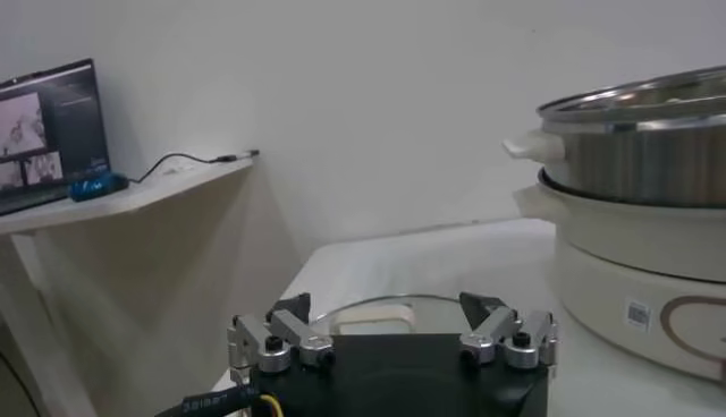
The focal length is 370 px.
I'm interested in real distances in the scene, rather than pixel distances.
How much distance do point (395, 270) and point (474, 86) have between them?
0.350 metres

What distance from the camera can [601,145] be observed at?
0.291 metres

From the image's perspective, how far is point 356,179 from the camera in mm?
739

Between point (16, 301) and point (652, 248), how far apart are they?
109.2 cm

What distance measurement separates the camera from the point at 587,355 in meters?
0.338

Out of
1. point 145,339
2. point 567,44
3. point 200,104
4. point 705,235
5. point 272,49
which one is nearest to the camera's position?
point 705,235

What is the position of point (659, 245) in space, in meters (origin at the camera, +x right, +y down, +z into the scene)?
(0.219, 0.025, 0.275)

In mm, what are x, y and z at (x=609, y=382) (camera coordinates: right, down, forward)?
(201, 141, 304)

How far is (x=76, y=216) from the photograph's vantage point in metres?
0.482

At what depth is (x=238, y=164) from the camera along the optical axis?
0.700m

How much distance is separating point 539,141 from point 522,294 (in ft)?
0.672

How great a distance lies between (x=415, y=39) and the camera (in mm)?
649

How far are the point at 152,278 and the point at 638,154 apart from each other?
0.966m

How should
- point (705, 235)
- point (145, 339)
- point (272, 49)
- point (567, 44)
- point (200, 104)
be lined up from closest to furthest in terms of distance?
point (705, 235)
point (567, 44)
point (272, 49)
point (200, 104)
point (145, 339)

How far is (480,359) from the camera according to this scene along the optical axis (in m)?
0.152

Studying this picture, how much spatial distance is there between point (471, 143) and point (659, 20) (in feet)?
1.096

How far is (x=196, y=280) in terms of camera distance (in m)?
0.870

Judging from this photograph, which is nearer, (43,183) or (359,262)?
(359,262)

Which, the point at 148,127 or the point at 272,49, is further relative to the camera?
the point at 148,127

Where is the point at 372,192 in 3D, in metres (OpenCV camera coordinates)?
(0.012, -0.040, 0.740)

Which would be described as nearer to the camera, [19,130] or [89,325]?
[19,130]

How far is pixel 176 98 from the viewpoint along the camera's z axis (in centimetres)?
75.5

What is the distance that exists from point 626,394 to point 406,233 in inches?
19.16
